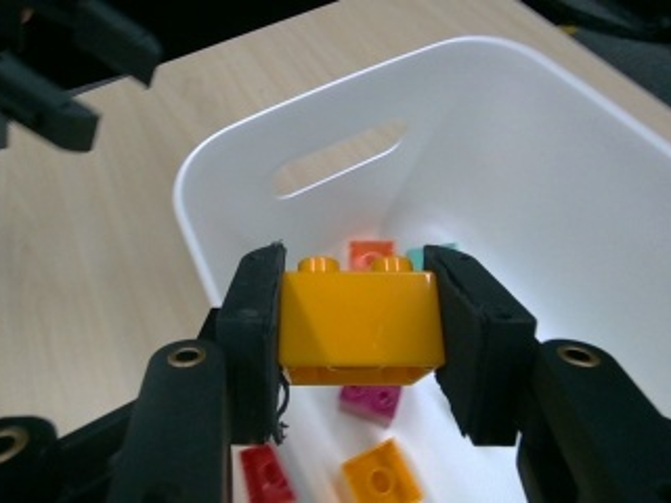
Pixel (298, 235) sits 27.9 cm from the camera.
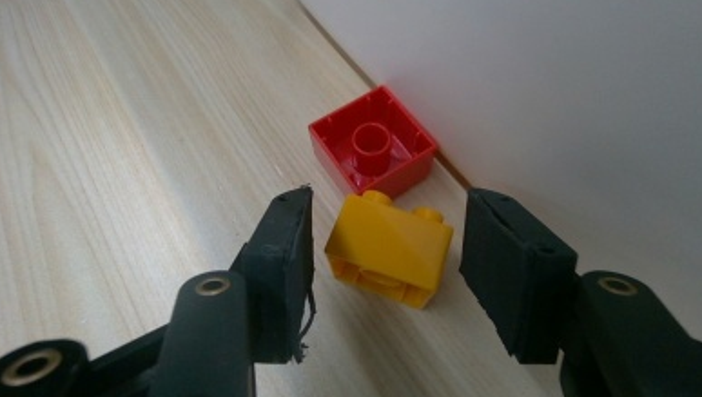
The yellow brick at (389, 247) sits 10.6 cm from the camera.
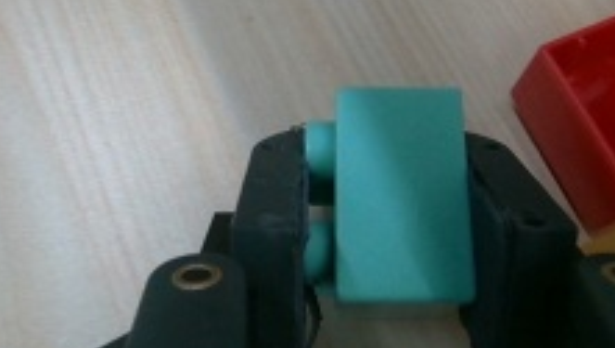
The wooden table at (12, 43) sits 13.1 cm from the camera.
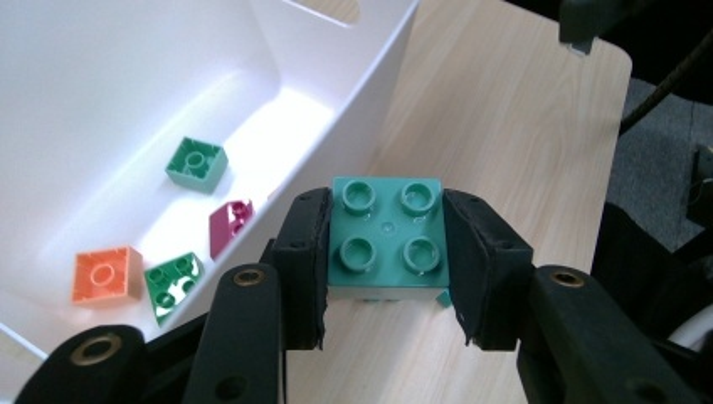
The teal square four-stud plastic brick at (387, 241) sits 10.3 cm from the camera.
